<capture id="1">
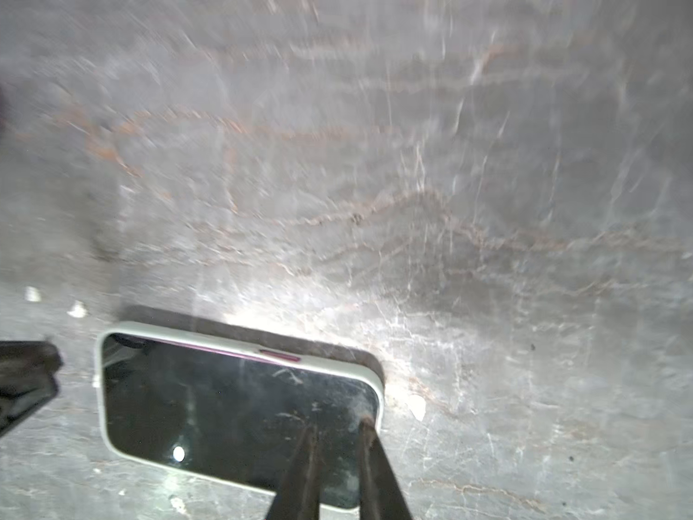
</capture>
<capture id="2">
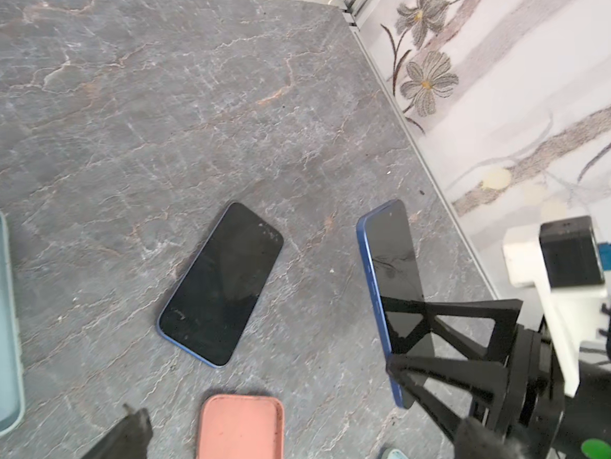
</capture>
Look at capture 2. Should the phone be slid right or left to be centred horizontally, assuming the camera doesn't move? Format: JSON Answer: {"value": "right"}
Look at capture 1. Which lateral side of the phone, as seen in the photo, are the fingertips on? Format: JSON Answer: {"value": "right"}
